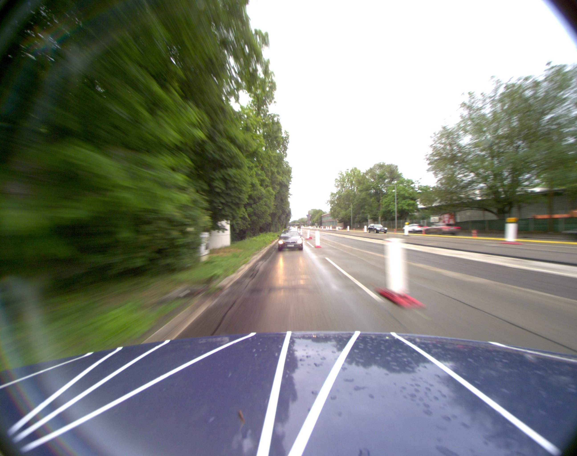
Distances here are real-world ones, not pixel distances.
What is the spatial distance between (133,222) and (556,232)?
114 ft

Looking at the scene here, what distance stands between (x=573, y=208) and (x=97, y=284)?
48794 mm

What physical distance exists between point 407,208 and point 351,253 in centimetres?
3794

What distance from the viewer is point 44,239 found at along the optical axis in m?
4.56

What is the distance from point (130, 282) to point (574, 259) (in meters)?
16.3

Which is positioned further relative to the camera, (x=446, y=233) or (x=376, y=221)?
(x=376, y=221)

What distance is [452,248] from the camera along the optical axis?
42.5 ft

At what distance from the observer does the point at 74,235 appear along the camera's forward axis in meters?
5.09

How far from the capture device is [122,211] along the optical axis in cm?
438

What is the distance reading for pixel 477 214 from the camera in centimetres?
4115

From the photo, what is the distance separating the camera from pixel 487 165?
21913 millimetres

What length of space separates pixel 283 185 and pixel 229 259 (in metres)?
37.8

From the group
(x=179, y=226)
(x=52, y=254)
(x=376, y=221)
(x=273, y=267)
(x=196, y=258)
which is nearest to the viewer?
(x=52, y=254)

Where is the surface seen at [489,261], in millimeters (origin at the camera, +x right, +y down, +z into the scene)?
(8831, 1380, 8961)

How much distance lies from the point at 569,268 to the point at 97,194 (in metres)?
13.9

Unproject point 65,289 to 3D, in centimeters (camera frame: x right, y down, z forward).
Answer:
(-647, 169, 584)

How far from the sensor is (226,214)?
1176 centimetres

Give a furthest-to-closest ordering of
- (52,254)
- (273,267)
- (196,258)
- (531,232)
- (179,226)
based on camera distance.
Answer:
1. (531,232)
2. (273,267)
3. (196,258)
4. (179,226)
5. (52,254)

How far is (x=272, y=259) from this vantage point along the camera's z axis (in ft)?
36.9

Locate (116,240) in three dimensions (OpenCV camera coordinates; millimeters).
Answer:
(-4783, 280, 5610)

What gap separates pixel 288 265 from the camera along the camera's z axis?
30.3 ft

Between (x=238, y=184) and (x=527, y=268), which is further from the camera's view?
(x=238, y=184)

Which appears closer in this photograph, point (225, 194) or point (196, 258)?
point (196, 258)
